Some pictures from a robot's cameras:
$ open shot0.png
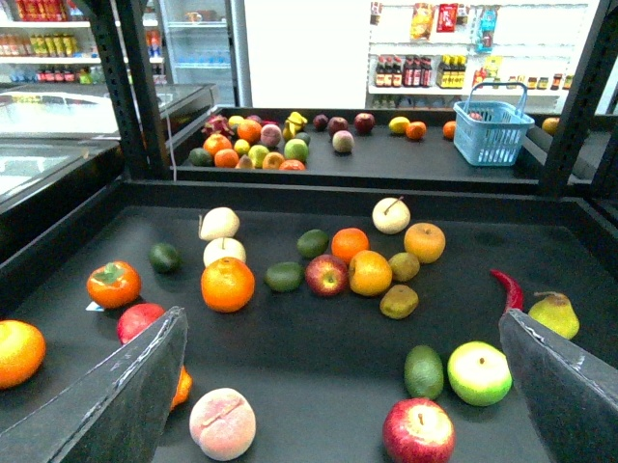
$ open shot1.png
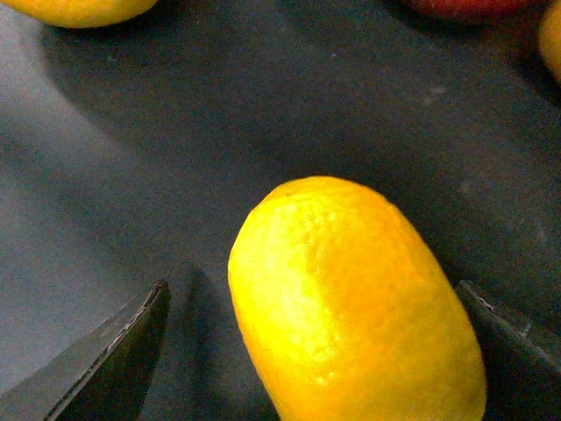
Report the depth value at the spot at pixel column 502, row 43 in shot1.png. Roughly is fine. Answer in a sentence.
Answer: The spot at pixel column 502, row 43 in shot1.png sits about 6 inches away.
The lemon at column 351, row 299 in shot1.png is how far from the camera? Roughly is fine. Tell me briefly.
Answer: About 3 inches.
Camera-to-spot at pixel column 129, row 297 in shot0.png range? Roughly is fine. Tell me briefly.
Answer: Around 28 inches.
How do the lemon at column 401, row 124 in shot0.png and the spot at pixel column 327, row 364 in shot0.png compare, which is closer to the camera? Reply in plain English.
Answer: The spot at pixel column 327, row 364 in shot0.png, by the look of it.
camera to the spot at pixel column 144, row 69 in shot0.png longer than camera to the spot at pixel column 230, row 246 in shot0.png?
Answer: yes
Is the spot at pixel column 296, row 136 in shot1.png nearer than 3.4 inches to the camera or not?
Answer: no
